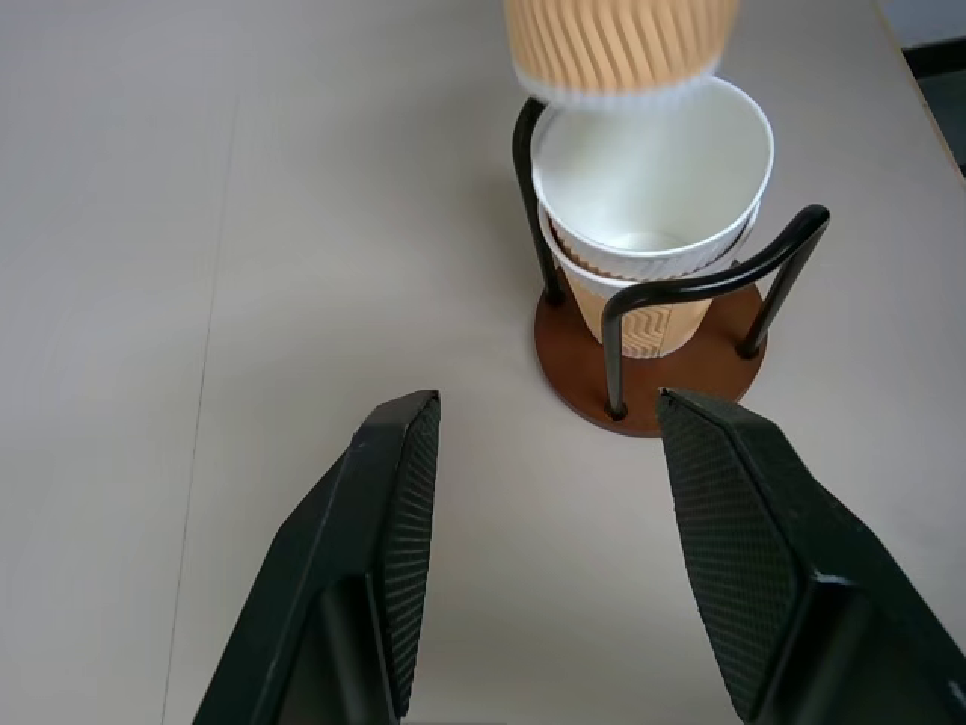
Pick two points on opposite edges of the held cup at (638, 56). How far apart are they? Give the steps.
Actual span ≈ 5.3 cm
Endpoints: (512, 56), (720, 56)
Span in the image = 720 - 512 = 208 px
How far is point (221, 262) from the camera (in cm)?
35.8
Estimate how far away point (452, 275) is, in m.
0.319
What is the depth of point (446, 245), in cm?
32.5
